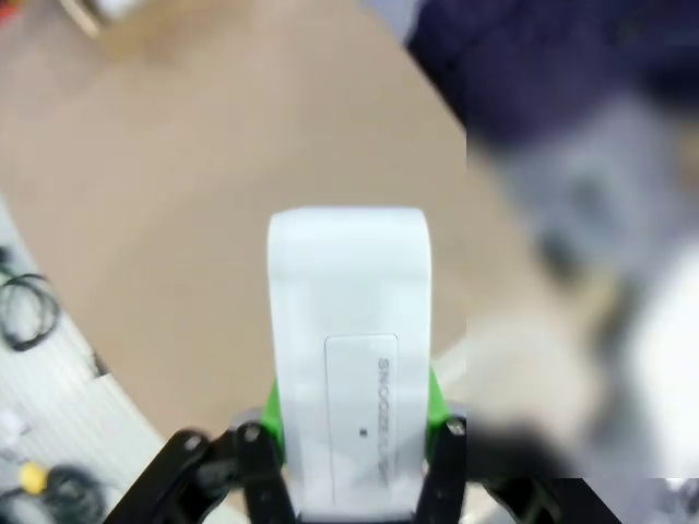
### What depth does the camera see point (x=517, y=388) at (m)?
0.570 m

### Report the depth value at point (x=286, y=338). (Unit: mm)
104 mm

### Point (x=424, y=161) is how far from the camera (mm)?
525 mm

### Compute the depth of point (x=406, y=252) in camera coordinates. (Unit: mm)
101 mm

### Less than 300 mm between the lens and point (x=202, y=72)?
no

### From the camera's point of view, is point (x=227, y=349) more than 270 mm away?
yes

